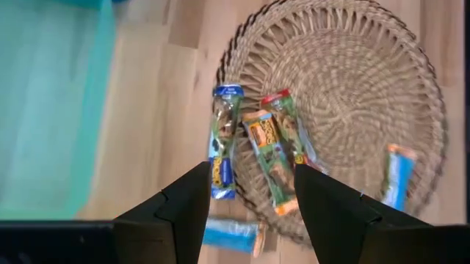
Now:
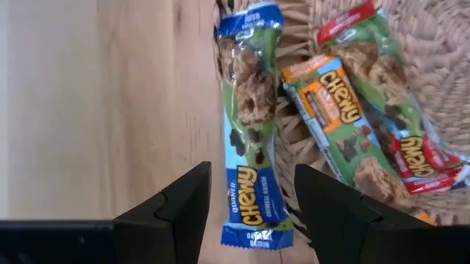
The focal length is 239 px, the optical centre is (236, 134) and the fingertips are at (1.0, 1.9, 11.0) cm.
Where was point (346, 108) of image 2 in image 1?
[270, 137]
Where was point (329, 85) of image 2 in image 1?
[263, 125]
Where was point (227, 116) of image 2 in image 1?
[212, 132]
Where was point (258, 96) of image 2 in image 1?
[227, 126]
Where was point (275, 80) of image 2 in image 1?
[237, 119]
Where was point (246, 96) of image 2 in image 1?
[222, 125]
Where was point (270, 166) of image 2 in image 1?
[229, 158]
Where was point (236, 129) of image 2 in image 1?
[215, 138]
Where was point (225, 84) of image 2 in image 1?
[213, 117]
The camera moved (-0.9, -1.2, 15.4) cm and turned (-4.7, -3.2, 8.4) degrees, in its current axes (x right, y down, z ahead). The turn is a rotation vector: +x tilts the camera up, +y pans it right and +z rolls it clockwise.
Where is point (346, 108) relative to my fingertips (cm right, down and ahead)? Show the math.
Same point in image 1: (270, 137)
Lens distortion: small
Corrected for the turn = (270, 137) rotated by (4.7, 3.2, -8.4) degrees = (282, 111)
Shift in x = 282 - 346 = -64 px
Pixels from centre = 282 - 236 = 46 px
Depth = (focal length * move right - pixels from centre * move ahead) / shift = (239 * (-0.9) - 46 * 15.4) / (-64) = (-215.1 - 708.4) / (-64) = -923.5 / (-64) = 14.4 cm
Right of the camera = (x - centre x) * depth / focal length = (346 - 236) * 14.4 / 239 = 6.6 cm
Down from the camera = (y - centre y) * depth / focal length = (108 - 134) * 14.4 / 239 = -1.6 cm
Offset = (right, down, depth) - fingertips = (6.6, -1.6, 14.4) - (1.0, 1.9, 11.0) = (5.6, -3.5, 3.4) cm
Between the fingers? no
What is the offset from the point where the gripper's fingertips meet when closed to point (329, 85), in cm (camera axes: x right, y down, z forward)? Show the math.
Same point in image 1: (263, 125)
Lens distortion: small
Corrected for the turn = (263, 125) rotated by (4.7, 3.2, -8.4) degrees = (274, 100)
Shift in x = 274 - 329 = -55 px
Pixels from centre = 274 - 236 = 38 px
Depth = (focal length * move right - pixels from centre * move ahead) / shift = (239 * (-0.9) - 38 * 15.4) / (-55) = (-215.1 - 585.2) / (-55) = -800.3 / (-55) = 14.6 cm
Right of the camera = (x - centre x) * depth / focal length = (329 - 236) * 14.6 / 239 = 5.7 cm
Down from the camera = (y - centre y) * depth / focal length = (85 - 134) * 14.6 / 239 = -3.0 cm
Offset = (right, down, depth) - fingertips = (5.7, -3.0, 14.6) - (1.0, 1.9, 11.0) = (4.7, -4.9, 3.6) cm
Between the fingers? no
